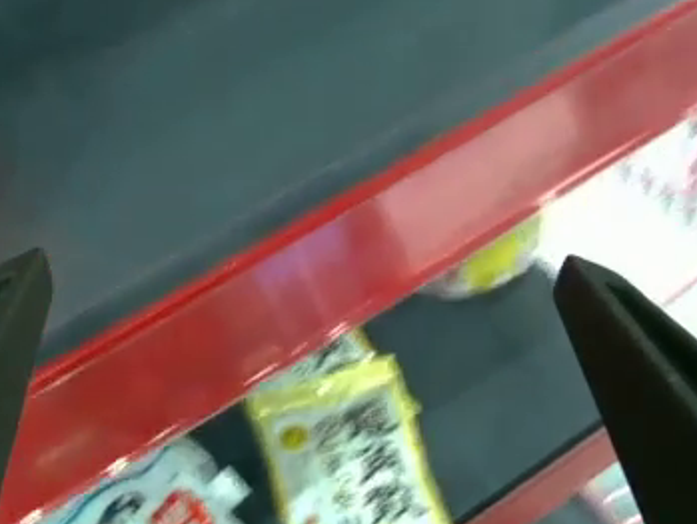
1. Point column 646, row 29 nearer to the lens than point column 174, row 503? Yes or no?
Yes
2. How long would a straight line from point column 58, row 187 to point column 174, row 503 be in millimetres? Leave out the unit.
384
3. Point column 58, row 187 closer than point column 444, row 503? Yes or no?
Yes
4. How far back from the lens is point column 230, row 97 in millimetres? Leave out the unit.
235
